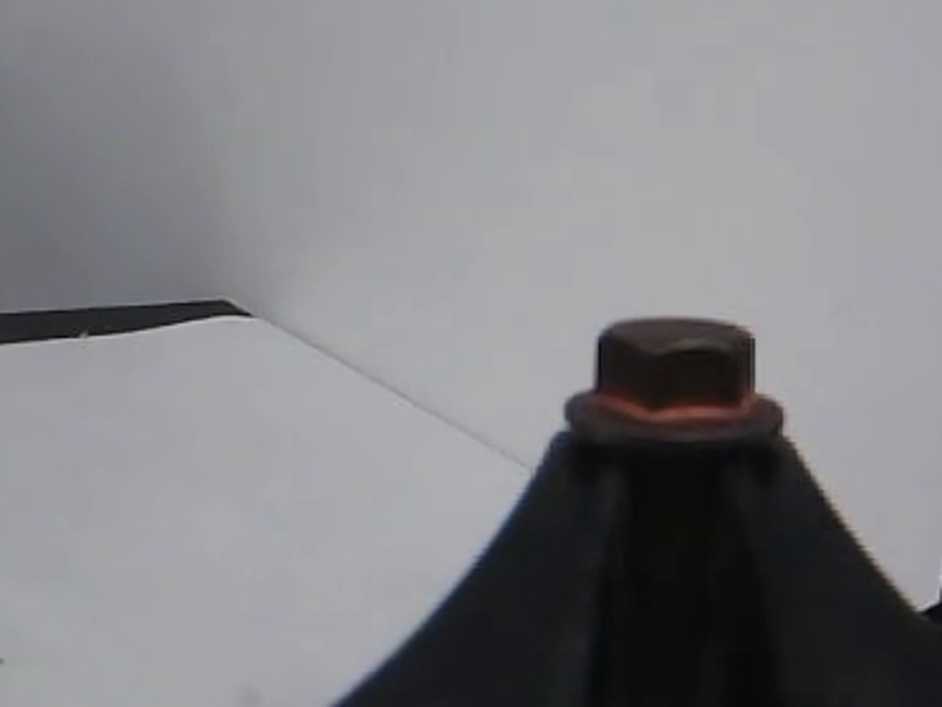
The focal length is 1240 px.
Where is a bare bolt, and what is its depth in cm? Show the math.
Position in the image: (662, 367)
Endpoints: (597, 366), (753, 366)
Size in the image = 753 - 597 = 156 px
True size ~ 1.4 cm
Depth = focal length * true size / size in the image = 1240 * 1.4 / 156 = 11.1 cm
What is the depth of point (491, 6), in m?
0.808
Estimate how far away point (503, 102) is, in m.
0.808
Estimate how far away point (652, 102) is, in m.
0.754
